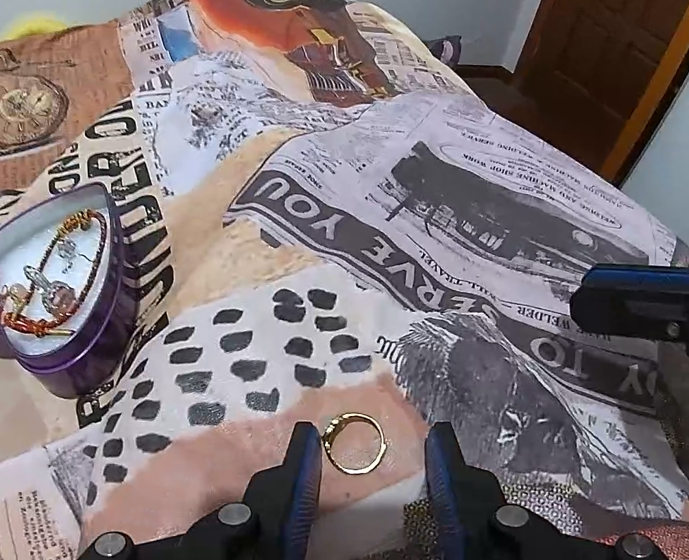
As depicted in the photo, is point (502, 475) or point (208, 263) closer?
point (502, 475)

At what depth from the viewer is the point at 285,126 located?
238 mm

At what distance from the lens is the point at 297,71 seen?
39.3cm

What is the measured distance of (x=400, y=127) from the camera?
284 mm

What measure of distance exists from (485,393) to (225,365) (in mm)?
86

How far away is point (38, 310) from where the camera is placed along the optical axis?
153mm

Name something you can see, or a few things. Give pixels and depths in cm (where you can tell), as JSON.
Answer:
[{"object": "bed cover", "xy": [511, 245], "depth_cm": 21.2}, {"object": "purple heart-shaped box", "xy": [52, 300], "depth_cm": 15.6}, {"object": "gold ring", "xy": [353, 442]}]

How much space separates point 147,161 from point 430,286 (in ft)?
0.65

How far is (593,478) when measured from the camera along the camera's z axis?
0.350 feet

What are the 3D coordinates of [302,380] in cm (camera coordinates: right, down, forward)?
(-1.3, 3.2, 13.1)

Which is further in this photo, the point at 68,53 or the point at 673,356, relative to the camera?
the point at 68,53

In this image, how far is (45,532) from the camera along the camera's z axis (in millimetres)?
114

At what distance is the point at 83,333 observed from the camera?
0.471ft

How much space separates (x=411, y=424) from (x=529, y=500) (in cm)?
4.4

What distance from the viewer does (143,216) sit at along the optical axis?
0.723 ft

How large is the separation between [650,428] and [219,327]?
16.5cm

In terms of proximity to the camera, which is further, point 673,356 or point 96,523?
point 673,356

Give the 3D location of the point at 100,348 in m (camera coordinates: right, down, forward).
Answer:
(-0.102, 0.025, 0.153)
